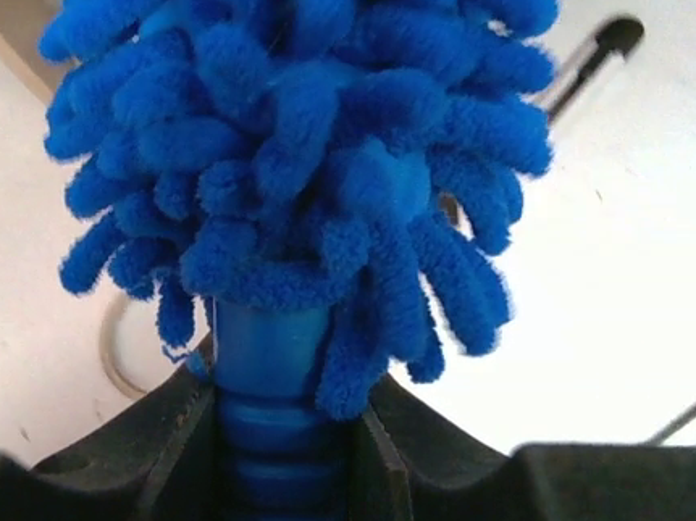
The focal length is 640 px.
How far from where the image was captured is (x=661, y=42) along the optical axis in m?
0.466

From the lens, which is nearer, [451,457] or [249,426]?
[451,457]

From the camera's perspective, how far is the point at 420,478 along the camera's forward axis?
2.61 inches

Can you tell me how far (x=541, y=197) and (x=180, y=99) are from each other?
1.242ft

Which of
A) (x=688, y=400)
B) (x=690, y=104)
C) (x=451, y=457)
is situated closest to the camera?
(x=451, y=457)

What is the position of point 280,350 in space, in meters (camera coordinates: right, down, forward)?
(-0.011, 0.015, 0.106)

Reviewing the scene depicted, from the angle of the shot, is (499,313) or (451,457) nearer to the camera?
(451,457)

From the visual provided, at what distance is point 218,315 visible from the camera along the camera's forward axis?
4.23 inches

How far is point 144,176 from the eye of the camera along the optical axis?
0.101 m

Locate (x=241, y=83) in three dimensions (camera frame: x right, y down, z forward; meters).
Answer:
(-0.015, -0.025, 0.089)

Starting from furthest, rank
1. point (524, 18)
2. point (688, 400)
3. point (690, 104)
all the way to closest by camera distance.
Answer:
point (690, 104)
point (688, 400)
point (524, 18)

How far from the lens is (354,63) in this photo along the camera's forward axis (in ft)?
0.312

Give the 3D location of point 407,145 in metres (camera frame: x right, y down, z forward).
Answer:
(0.009, -0.017, 0.097)

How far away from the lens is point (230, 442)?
110 mm

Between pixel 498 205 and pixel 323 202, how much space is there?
0.103ft

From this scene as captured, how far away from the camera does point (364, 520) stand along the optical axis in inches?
3.70

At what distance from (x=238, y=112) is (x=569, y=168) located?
1.278 feet

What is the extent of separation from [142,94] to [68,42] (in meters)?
0.020

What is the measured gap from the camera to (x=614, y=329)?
0.406m

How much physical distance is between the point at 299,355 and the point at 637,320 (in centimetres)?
35.3

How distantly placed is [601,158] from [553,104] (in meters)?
0.050

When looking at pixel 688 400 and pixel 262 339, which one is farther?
pixel 688 400

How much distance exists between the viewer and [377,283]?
0.328 feet
